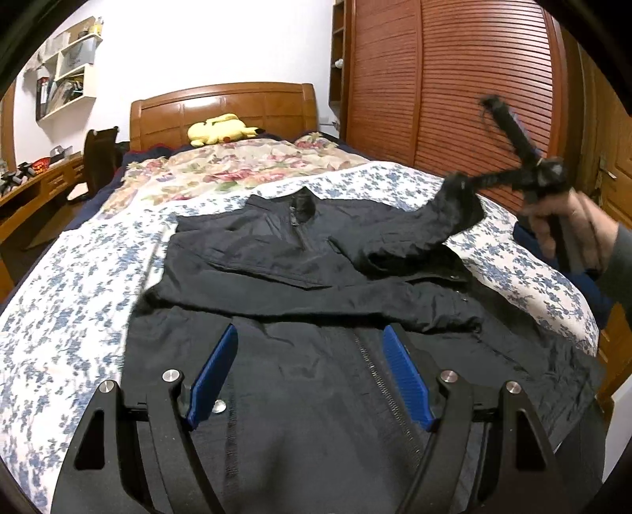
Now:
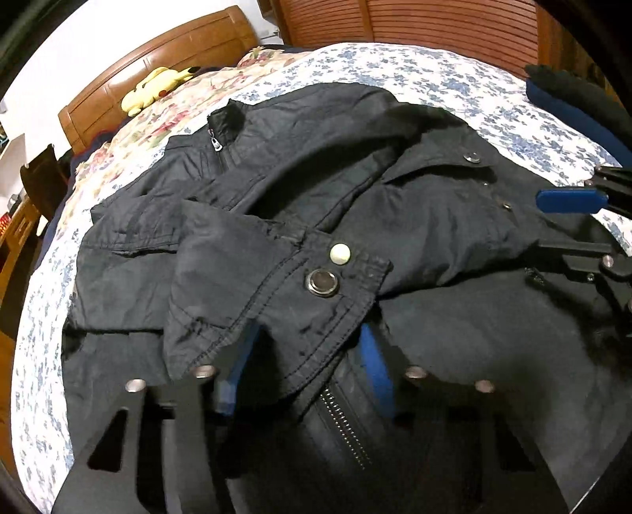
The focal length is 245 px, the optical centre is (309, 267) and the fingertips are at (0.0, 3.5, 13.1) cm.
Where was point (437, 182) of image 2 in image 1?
[431, 286]
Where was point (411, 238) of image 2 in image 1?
[413, 308]
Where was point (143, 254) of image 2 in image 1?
[243, 274]
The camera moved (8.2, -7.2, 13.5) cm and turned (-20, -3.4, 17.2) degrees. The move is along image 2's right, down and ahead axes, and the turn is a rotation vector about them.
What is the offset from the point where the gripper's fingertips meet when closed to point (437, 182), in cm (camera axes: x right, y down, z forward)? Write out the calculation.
In image 1: (431, 286)
Lens distortion: too large to triangulate
Depth ≈ 16.1 cm
Right of the camera ≈ 9.8 cm
Down from the camera ≈ -6.5 cm
Offset = (right, down, depth) − fingertips = (9.8, -6.5, 16.1) − (0.0, 3.5, 13.1) = (9.8, -10.0, 3.0) cm
Is that point where the fingertips would close? no
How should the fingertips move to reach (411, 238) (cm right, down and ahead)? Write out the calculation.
In image 1: (413, 308)
Lens distortion: small
Corrected for the turn = (413, 308) rotated by (20, 3.4, -17.2) degrees = (428, 186)
Shift in y = 186 − 238 = -52 px
Pixels from centre = 186 − 267 = -81 px
Depth = (focal length × move down − pixels from centre × move ahead) / shift = (245 × (-7.2) − (-81) × 13.5) / (-52) = (-1764 − (-1093.5)) / (-52) = -670.5 / (-52) = 12.9 cm
Right of the camera ≈ 5.8 cm
Down from the camera ≈ -1.7 cm
Offset = (right, down, depth) − fingertips = (5.8, -1.7, 12.9) − (0.0, 3.5, 13.1) = (5.8, -5.2, -0.2) cm
Is that point where the fingertips would close? no
